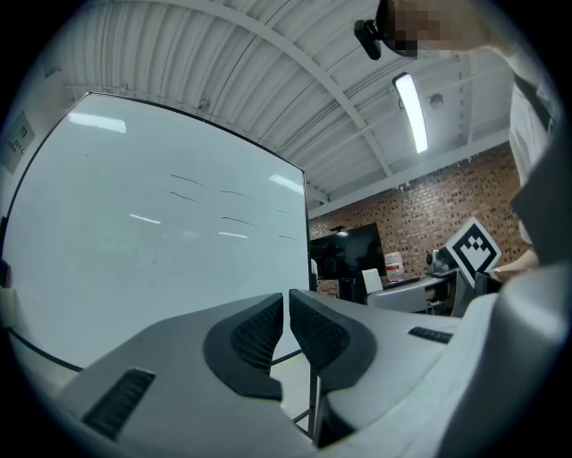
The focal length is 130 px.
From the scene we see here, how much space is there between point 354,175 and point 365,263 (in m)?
1.645

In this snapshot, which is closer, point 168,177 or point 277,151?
point 168,177

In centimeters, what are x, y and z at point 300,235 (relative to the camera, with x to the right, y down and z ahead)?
(6.1, 3.0, 58.8)

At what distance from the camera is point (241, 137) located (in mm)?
511

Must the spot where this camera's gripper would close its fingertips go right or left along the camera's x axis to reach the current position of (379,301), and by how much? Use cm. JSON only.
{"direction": "right", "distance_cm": 10.8}

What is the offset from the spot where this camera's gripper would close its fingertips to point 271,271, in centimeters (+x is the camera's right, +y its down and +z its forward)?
(-6.2, 9.4, 34.1)

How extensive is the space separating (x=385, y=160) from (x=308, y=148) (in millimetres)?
1239

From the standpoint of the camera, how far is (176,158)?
0.323m

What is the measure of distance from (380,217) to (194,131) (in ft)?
8.510

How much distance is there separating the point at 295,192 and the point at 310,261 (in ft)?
1.093

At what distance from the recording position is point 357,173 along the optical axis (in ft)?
7.284

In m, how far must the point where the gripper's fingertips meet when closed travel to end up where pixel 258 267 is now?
0.339

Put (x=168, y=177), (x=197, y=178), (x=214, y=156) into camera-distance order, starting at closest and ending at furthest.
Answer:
1. (x=168, y=177)
2. (x=197, y=178)
3. (x=214, y=156)

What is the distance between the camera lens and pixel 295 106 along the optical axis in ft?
3.901

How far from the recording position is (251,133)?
4.968ft

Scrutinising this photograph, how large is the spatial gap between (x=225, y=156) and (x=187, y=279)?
426mm

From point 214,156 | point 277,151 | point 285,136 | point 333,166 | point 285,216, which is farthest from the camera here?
point 333,166

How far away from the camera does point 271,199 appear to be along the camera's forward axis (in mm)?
533

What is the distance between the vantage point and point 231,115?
4.054ft

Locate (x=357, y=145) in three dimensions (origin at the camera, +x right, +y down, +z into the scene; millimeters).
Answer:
(1011, -1207, 1637)

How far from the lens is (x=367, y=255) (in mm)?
1559

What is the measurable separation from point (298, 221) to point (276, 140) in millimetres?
1574

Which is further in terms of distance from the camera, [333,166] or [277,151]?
[333,166]

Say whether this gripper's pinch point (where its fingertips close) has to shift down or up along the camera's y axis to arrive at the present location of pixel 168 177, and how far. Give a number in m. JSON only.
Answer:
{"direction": "up", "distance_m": 0.201}

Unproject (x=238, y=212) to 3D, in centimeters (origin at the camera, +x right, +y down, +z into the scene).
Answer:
(-16.0, -5.4, 42.6)

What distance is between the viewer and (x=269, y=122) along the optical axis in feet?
4.508

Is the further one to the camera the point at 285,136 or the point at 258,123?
the point at 285,136
